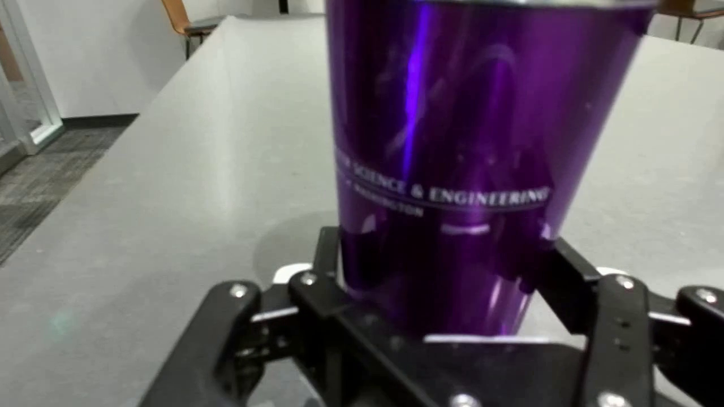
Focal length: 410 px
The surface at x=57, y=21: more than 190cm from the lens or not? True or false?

true

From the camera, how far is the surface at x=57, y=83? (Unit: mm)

Maybe 2658mm.

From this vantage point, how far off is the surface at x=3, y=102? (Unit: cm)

Approximately 230.6cm.

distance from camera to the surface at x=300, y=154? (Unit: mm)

Estimated at 373mm.

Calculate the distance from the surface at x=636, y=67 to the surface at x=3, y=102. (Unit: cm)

Best guess: 295.7cm.

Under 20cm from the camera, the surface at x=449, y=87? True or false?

true

